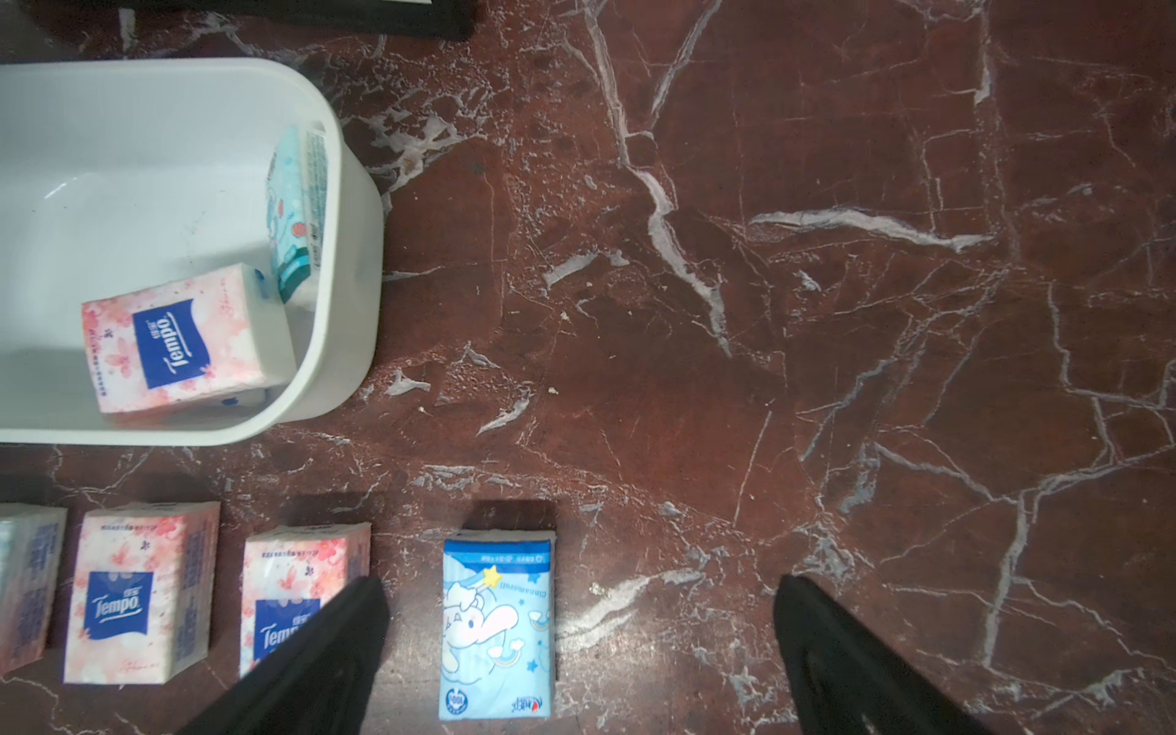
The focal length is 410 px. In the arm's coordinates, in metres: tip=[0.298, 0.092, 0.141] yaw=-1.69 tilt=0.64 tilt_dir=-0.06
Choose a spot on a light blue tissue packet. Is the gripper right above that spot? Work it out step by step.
Light blue tissue packet: pixel (496, 603)
Where the gripper would land: (589, 506)
Gap right in the image ≈ -0.043 m
Gap up in the image ≈ -0.037 m
Image right, in the arm's axes = (cos(yaw), sin(yaw)) = (cos(-1.69), sin(-1.69)) = (-0.119, -0.993)
Image up, in the arm's axes = (-sin(yaw), cos(yaw)) = (0.993, -0.119)
Move = gap right × image right + gap up × image up = -0.043 × (-0.119, -0.993) + (-0.037) × (0.993, -0.119) = (-0.032, 0.047) m
Goal = tip + move = (0.298, 0.092) + (-0.032, 0.047) = (0.266, 0.139) m
Length of the move = √((-0.032)² + 0.047²) = 0.057 m
Lined up (within 0.02 m)? 0.057 ≥ 0.02, so no
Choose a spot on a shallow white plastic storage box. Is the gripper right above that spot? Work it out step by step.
Shallow white plastic storage box: pixel (136, 146)
Where the gripper would land: (589, 506)
Gap right in the image ≈ -0.259 m
Gap up in the image ≈ 0.186 m
Image right, in the arm's axes = (cos(yaw), sin(yaw)) = (cos(-1.69), sin(-1.69)) = (-0.119, -0.993)
Image up, in the arm's axes = (-sin(yaw), cos(yaw)) = (0.993, -0.119)
Move = gap right × image right + gap up × image up = -0.259 × (-0.119, -0.993) + 0.186 × (0.993, -0.119) = (0.216, 0.235) m
Goal = tip + move = (0.298, 0.092) + (0.216, 0.235) = (0.514, 0.327) m
Length of the move = √(0.216² + 0.235²) = 0.319 m
Lined up (within 0.02 m)? 0.319 ≥ 0.02, so no
